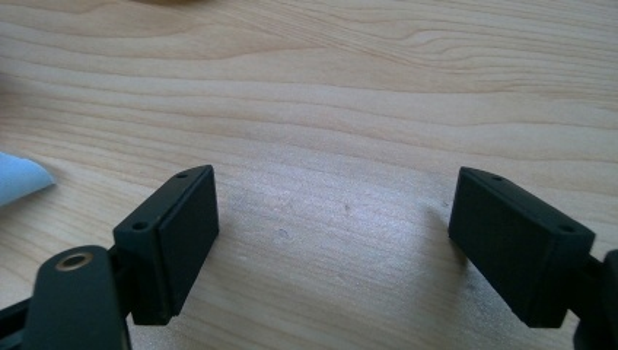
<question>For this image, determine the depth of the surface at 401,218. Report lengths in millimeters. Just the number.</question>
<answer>104</answer>
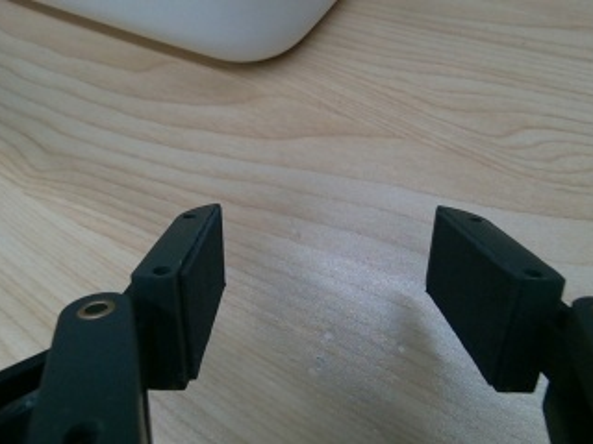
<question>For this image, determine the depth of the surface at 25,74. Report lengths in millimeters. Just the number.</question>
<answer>187</answer>
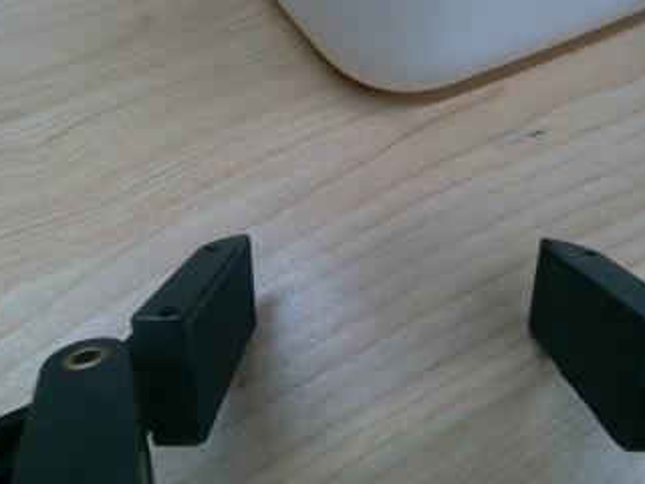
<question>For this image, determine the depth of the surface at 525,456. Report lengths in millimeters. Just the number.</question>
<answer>89</answer>
